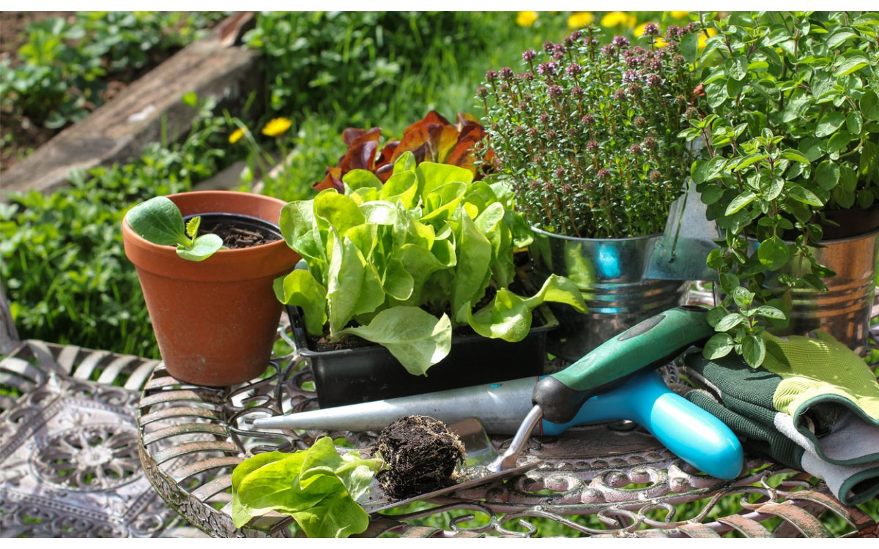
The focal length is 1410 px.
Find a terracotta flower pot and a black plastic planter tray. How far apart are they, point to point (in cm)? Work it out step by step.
Terracotta flower pot: pixel (214, 294), depth ≈ 103.5 cm
Black plastic planter tray: pixel (444, 374), depth ≈ 102.7 cm
Difference across the image ≈ 17.9 cm
Depth difference = 103.5 − 102.7 = 0.8 cm
Straight-line distance = √(difference across the image² + depth difference²) = √(17.9² + 0.8²) = 17.9 cm
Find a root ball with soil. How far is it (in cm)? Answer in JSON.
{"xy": [417, 456], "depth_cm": 92.2}
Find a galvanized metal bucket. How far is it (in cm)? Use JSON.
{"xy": [599, 288], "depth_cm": 104.5}
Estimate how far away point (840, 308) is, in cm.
103.9
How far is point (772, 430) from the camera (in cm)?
94.6
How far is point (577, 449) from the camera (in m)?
0.987
